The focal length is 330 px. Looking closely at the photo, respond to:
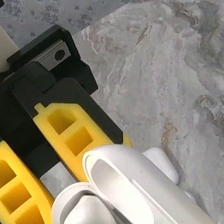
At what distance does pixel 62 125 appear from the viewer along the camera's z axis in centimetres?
14.3

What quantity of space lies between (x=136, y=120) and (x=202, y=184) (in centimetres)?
13.8

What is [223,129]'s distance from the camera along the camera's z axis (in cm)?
44.9

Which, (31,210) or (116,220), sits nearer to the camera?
(116,220)

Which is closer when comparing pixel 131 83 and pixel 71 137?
pixel 71 137

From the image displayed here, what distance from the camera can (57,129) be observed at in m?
0.141

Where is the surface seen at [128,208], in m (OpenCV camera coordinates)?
(0.005, 0.028, 0.099)

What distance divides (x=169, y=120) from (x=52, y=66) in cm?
33.8

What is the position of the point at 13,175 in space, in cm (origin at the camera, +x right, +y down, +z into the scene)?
(-4.1, 2.7, 13.7)

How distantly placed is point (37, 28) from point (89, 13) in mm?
122

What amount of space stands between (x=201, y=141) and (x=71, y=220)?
0.369 m

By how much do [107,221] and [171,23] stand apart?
1.792 ft

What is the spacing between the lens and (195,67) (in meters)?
0.525

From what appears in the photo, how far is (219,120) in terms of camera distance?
0.460 metres

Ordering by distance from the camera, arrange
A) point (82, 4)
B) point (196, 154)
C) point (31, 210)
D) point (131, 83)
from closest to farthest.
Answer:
point (31, 210) < point (196, 154) < point (131, 83) < point (82, 4)

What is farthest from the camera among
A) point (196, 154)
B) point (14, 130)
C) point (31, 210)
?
point (196, 154)

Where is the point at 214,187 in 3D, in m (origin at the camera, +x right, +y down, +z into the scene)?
(0.118, 0.088, 0.411)

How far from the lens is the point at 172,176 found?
0.421 m

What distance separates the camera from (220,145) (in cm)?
43.8

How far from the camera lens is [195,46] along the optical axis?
1.803ft

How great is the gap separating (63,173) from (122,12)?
0.357m

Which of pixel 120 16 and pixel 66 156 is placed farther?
pixel 120 16

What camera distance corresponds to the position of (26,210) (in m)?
0.125
